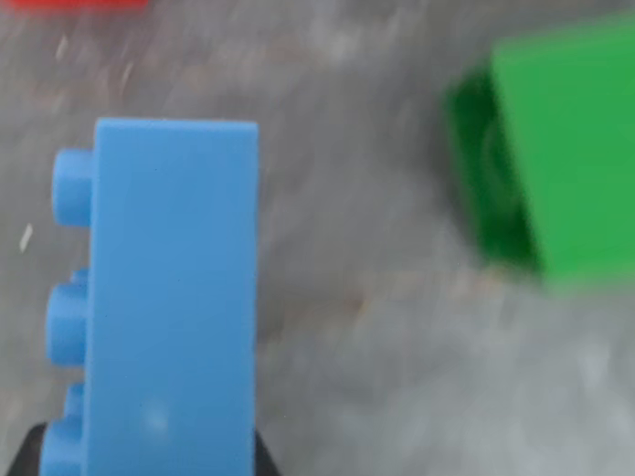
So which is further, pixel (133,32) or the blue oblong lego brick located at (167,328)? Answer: pixel (133,32)
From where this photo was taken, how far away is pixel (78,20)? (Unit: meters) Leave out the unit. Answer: 0.124
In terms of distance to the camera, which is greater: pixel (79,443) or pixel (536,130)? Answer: pixel (536,130)
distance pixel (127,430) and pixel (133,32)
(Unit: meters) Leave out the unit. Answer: 0.085
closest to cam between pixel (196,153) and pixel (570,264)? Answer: pixel (196,153)
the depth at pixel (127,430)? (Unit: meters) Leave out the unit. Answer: 0.069
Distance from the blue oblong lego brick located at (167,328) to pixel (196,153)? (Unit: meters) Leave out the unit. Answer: 0.018
